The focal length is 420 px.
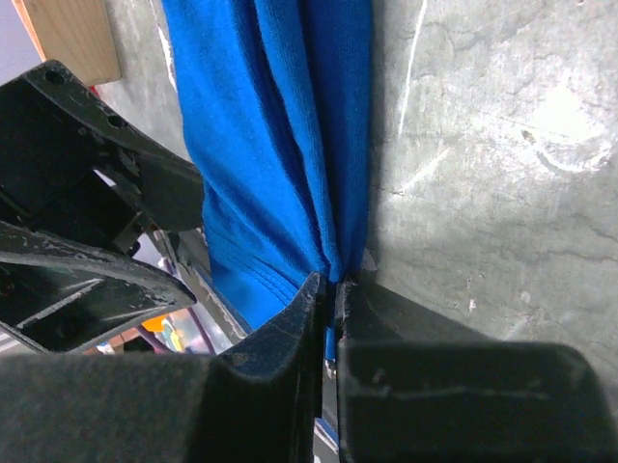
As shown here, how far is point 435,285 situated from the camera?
11.1 cm

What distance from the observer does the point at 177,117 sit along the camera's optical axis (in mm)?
271

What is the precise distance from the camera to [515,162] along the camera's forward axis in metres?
0.075

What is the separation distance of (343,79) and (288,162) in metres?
0.031

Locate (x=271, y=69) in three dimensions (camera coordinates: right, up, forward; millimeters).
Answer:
(-10, 44, 116)

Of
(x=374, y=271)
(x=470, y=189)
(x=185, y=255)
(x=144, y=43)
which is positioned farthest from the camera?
(x=185, y=255)

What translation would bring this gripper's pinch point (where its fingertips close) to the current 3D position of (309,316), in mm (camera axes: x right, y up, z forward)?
(-10, -2, -48)

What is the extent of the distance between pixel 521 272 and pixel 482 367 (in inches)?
2.36

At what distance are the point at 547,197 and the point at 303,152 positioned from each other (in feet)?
0.219

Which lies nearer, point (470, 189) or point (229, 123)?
point (470, 189)

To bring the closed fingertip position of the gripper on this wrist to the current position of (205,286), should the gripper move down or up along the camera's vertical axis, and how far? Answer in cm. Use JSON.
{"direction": "down", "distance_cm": 3.2}

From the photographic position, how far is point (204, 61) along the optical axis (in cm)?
14.2

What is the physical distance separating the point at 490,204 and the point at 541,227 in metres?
0.012

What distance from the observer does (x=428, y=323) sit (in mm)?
120

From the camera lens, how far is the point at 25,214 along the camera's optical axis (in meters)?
0.205

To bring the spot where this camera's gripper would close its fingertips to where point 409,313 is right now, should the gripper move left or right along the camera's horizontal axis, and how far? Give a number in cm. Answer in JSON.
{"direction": "right", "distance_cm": 2.1}

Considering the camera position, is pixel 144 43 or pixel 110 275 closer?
pixel 110 275

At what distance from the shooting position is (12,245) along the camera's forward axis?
0.167 meters

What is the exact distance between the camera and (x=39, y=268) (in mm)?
185

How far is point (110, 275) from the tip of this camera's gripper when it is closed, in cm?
8.7

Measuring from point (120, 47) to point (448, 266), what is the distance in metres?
0.331

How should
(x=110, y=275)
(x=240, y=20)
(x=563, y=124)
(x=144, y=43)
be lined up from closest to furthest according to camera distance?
(x=563, y=124), (x=240, y=20), (x=110, y=275), (x=144, y=43)

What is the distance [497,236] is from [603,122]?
32 mm

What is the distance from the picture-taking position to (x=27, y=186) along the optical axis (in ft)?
0.678

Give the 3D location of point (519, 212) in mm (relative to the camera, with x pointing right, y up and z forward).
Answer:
(42, 4, 79)

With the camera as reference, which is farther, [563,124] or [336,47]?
[336,47]

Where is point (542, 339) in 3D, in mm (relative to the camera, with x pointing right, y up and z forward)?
(50, -23, 85)
